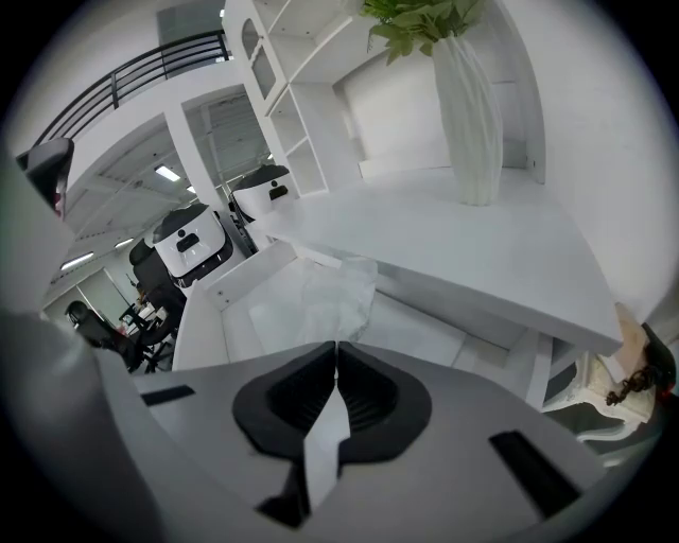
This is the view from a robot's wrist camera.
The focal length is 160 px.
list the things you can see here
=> A black-tipped gripper, an open white drawer with clear plastic-looking material in it, a white desk with shelves, a white vase with green leaves, black office chairs, white-and-black machines and a black railing.
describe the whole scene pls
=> A gripper with black fingers is in front of an open white drawer under a white desktop, with some crumpled translucent material inside the drawer. A ribbed white vase with green leaves stands on the desktop next to white shelving. Behind it on the left is a bright indoor space with office chairs, white-and-black machines and an upper level with a black railing.
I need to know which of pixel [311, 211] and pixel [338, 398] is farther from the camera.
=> pixel [311, 211]
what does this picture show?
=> A wide-angle view from a gripper facing an open white drawer in a desk, with a vase of greenery on top and an office-like space behind.
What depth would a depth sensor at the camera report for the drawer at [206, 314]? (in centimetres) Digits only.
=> 28.9
